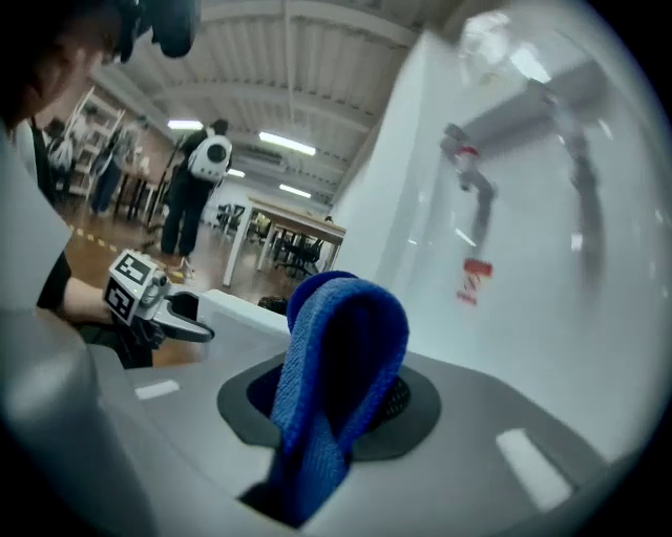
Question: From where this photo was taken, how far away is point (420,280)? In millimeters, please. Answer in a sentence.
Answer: Point (420,280) sits 189 millimeters from the camera.

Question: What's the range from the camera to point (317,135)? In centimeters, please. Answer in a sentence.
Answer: In this image, the depth of point (317,135) is roughly 270.8 centimeters.

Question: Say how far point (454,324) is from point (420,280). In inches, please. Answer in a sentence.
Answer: Between point (454,324) and point (420,280), the distance is 2.7 inches.

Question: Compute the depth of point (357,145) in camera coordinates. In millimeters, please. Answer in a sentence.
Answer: Point (357,145) is at a depth of 2685 millimeters.

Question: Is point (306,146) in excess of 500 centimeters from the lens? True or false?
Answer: False

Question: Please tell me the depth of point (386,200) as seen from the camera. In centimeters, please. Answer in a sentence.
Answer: Point (386,200) lies at roughly 45.8 centimeters from the camera.

